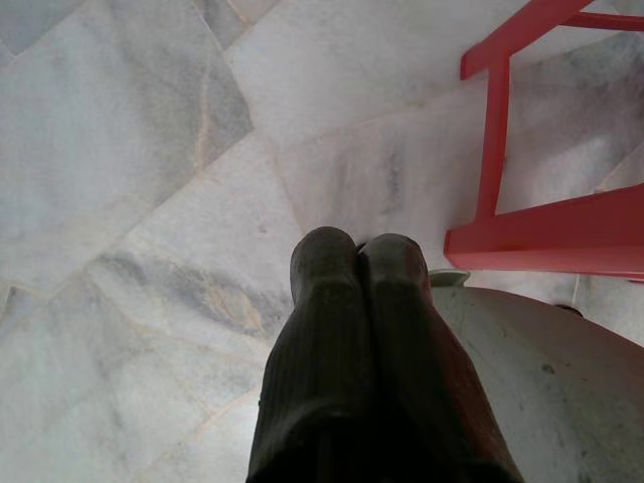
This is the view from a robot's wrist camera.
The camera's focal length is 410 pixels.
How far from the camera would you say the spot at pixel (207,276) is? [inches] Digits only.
25.8
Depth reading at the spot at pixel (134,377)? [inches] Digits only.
26.3
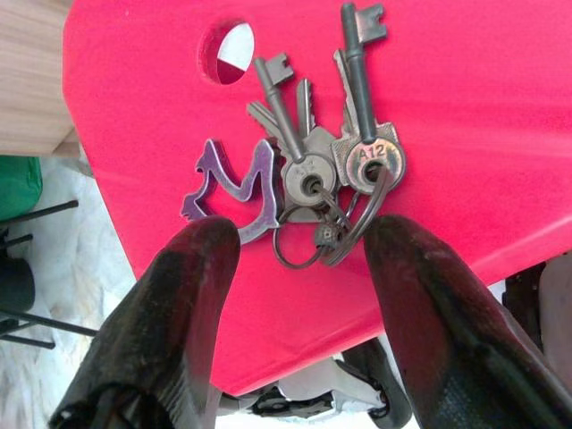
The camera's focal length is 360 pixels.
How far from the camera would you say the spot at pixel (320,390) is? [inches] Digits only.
16.8
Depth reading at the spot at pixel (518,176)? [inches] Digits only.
3.9
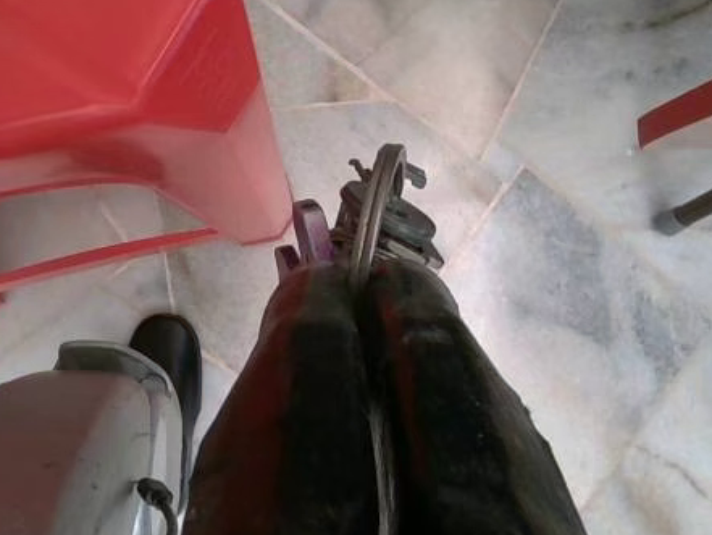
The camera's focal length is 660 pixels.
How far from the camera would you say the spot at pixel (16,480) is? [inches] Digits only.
6.9
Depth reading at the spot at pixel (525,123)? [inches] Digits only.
26.9
